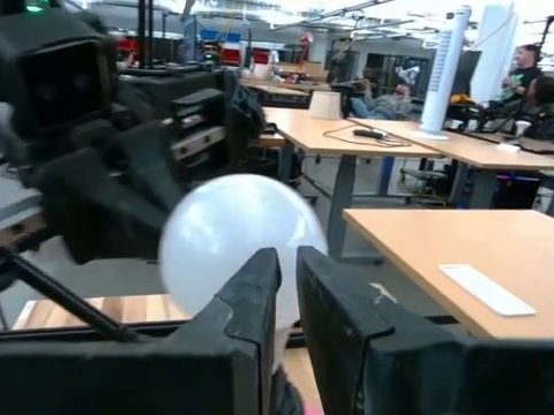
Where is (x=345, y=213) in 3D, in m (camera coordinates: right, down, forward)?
(0.205, 0.019, 1.159)

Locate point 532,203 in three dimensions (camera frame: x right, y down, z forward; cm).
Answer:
(180.0, -2.9, 278.8)

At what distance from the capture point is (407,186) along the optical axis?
378.7 cm

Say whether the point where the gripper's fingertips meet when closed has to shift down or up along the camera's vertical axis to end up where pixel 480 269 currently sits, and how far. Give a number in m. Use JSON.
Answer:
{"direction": "down", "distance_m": 0.121}

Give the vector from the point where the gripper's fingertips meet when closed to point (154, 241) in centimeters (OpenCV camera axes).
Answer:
(-5.3, -0.3, 4.5)

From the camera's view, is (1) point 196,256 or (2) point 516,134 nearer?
(1) point 196,256

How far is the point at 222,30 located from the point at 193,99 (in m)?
4.977

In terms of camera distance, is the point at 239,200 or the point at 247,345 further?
the point at 239,200

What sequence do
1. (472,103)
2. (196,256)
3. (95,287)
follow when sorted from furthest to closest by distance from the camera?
(472,103) > (95,287) > (196,256)

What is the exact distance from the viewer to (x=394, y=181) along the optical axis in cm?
376.3

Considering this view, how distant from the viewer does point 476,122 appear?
11.190 feet

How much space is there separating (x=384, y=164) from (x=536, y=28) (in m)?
1.766

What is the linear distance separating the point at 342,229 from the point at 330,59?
124.28 inches

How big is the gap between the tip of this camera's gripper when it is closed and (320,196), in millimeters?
3429

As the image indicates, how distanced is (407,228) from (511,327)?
41.9 centimetres

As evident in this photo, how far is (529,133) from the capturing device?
3.087 metres

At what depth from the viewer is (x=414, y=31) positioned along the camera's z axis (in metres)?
4.529

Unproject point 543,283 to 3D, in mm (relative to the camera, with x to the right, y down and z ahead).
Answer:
(566, 161, 846)

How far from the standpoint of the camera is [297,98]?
346.7 centimetres

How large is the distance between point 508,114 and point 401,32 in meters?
1.891

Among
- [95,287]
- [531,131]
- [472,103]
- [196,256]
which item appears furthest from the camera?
[472,103]

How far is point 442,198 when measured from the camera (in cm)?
354.3

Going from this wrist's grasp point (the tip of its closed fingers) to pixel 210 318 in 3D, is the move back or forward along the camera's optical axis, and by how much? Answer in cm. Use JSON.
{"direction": "back", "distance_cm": 4.5}

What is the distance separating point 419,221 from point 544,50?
3.347 metres

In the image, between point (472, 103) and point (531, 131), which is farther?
point (472, 103)

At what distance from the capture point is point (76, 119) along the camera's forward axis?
182 mm

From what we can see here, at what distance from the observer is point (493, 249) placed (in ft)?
3.257
